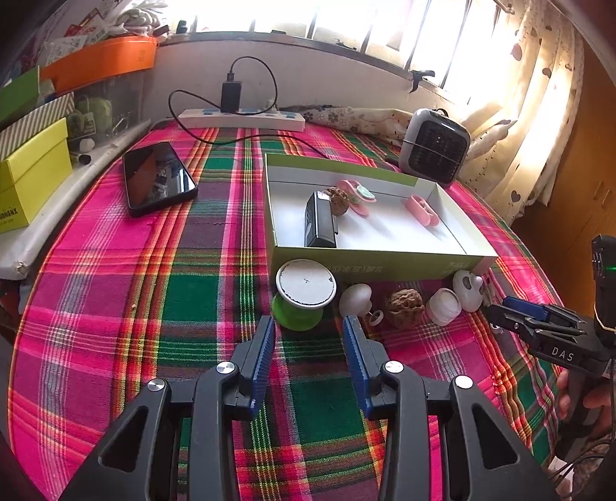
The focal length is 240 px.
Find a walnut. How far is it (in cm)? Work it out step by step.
Position in the image: (339, 200)
Edge pixels: (333, 187), (344, 214)
Apparent size = sqrt((344 - 333)**2 + (214 - 187)**2) = 29 px
True size ~ 2.8 cm
Distance from the camera = focal length * true size / apparent size = 240 * 2.8 / 29 = 23.2 cm
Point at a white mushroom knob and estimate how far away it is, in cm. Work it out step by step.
Position in the image: (355, 298)
Edge pixels: (339, 300), (370, 300)
Apparent size = 370 - 339 = 31 px
True size ~ 1.9 cm
Distance from the camera = focal length * true size / apparent size = 240 * 1.9 / 31 = 14.7 cm
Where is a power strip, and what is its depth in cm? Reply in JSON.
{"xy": [242, 119], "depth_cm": 38.1}
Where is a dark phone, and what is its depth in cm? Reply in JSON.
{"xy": [158, 177], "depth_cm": 20.7}
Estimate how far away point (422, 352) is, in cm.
14.7
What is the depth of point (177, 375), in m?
0.105
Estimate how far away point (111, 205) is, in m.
0.180
